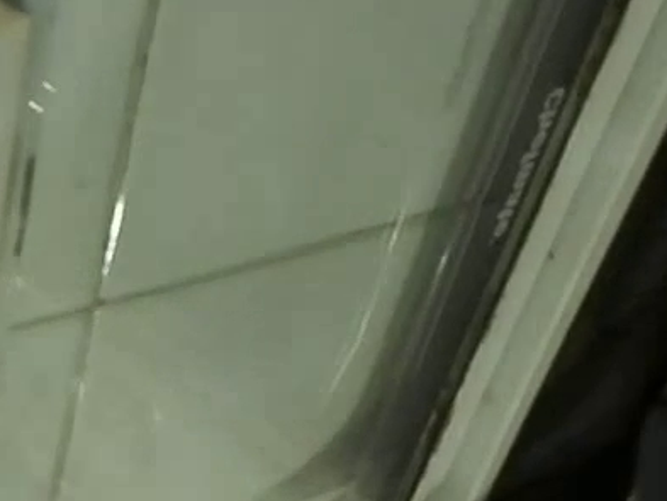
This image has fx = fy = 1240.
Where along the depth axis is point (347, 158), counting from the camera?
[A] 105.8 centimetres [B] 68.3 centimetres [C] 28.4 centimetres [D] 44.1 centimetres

C

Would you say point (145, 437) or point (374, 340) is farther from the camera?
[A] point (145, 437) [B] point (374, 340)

B

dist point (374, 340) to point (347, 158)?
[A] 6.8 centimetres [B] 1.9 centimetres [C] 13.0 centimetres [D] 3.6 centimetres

A

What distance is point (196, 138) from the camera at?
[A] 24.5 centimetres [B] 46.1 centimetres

A

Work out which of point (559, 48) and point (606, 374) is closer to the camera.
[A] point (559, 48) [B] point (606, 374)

A

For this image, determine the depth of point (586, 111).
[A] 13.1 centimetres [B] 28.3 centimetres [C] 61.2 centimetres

B

